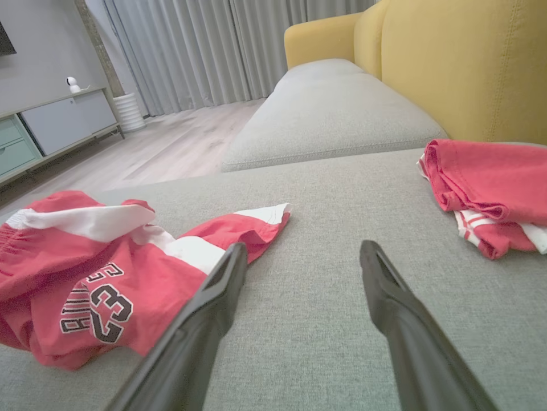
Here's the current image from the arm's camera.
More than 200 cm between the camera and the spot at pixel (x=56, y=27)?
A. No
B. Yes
B
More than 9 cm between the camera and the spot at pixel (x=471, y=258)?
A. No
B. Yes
B
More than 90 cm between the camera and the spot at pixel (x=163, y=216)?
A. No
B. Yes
A
